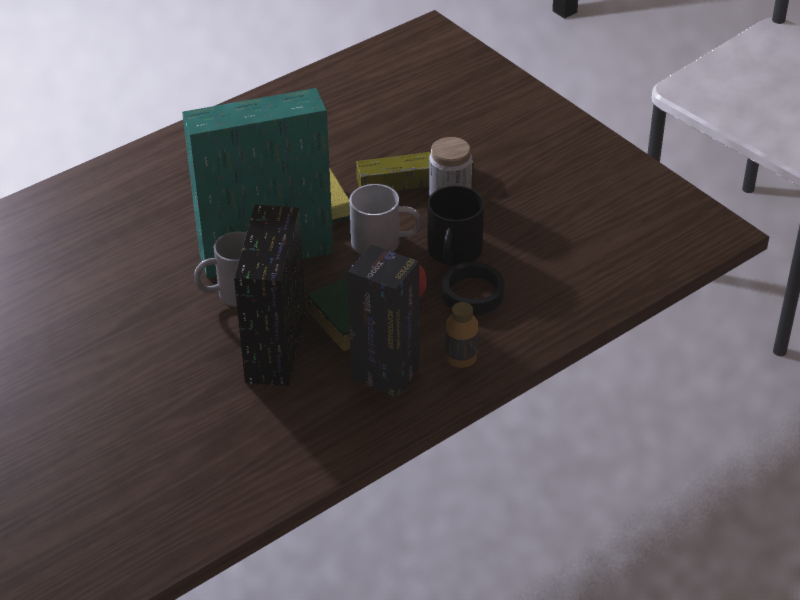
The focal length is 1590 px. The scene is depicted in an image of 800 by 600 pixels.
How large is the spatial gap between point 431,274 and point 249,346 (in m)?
0.361

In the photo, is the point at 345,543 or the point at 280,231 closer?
the point at 280,231

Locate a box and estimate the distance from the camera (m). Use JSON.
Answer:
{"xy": [260, 167], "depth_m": 2.371}

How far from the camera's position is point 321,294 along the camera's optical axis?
7.867ft

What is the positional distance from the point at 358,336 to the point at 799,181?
114.5cm

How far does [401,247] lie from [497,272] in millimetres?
174

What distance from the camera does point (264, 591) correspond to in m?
2.867

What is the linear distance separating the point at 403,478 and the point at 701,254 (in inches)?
32.65

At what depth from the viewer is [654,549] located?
2930 mm

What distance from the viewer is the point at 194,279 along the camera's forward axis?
2.404 m

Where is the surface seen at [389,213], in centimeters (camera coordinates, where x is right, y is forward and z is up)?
(-1.6, 246.8, 13.4)

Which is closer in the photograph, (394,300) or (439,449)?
(394,300)

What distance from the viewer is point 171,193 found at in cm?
264.0

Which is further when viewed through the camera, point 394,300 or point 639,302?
point 639,302

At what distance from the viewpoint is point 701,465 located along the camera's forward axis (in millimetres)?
3079

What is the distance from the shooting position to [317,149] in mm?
2380

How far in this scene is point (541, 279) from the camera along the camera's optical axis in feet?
8.125

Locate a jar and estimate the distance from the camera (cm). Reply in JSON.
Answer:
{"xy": [450, 164], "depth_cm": 254.0}

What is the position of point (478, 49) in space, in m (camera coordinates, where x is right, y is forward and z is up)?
(0.145, 2.945, 0.463)
